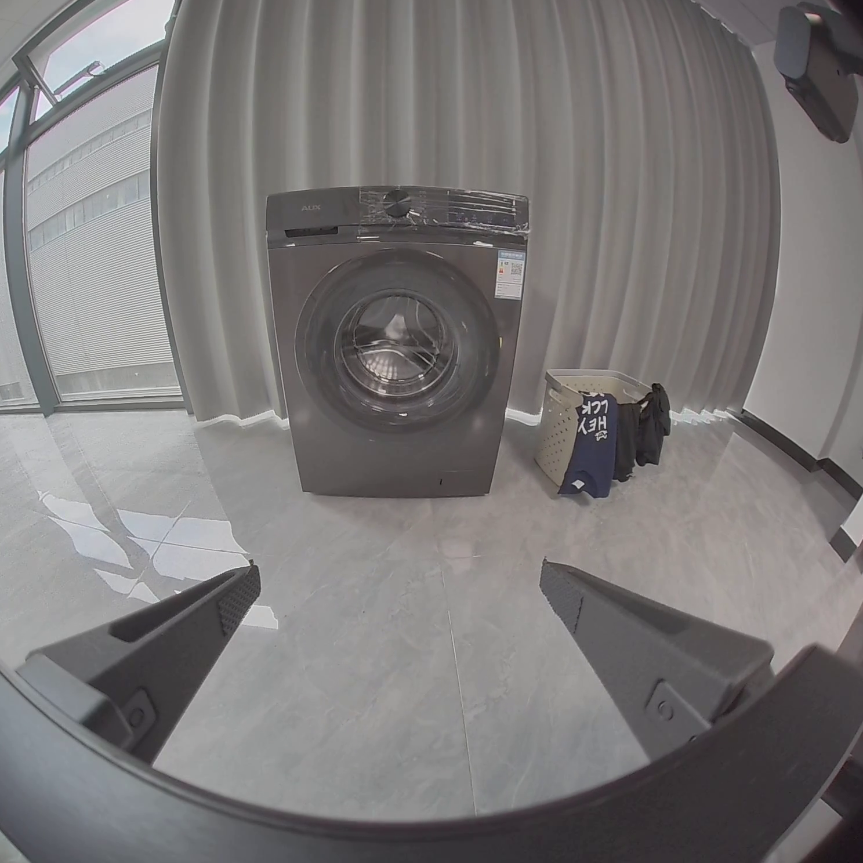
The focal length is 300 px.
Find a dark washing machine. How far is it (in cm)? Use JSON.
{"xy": [396, 289], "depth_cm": 65.4}
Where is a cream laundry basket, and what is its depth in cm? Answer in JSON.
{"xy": [554, 434], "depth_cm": 96.1}
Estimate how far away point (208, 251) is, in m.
1.008
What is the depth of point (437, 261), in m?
0.621
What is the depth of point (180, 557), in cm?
68.5
